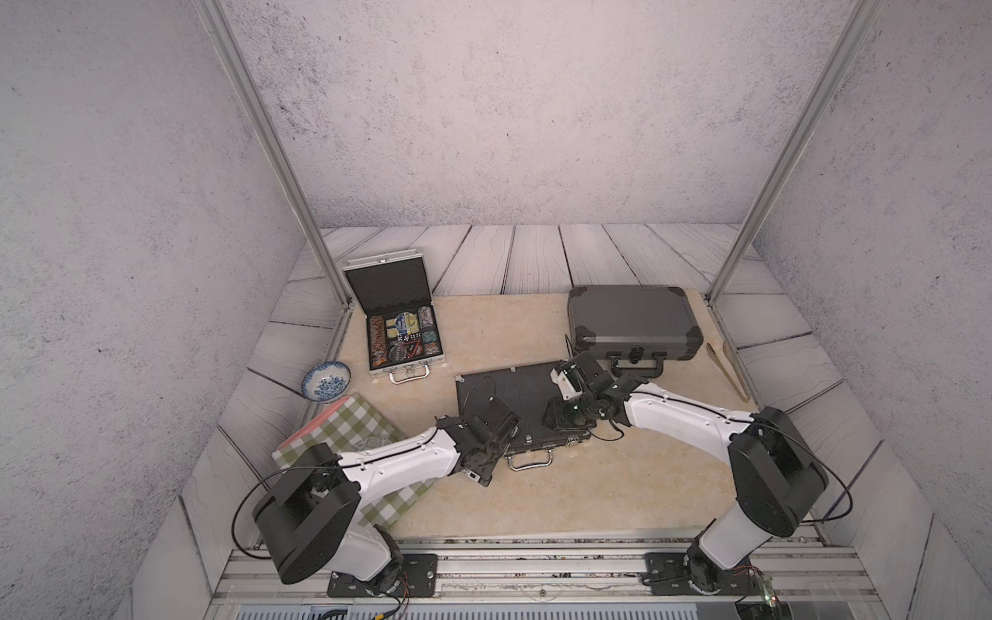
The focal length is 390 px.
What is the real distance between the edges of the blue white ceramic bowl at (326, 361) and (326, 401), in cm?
10.2
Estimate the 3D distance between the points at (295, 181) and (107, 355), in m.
0.59
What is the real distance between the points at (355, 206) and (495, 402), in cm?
68.6
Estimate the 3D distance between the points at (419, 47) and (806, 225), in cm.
91.6
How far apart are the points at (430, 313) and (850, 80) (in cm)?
107.5
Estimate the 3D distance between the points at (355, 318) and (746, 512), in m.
1.07
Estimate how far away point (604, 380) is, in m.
0.71
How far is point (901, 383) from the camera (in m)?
0.68
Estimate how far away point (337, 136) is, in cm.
89.4
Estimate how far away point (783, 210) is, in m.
0.95
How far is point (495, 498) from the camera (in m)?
0.85
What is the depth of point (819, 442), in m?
0.86
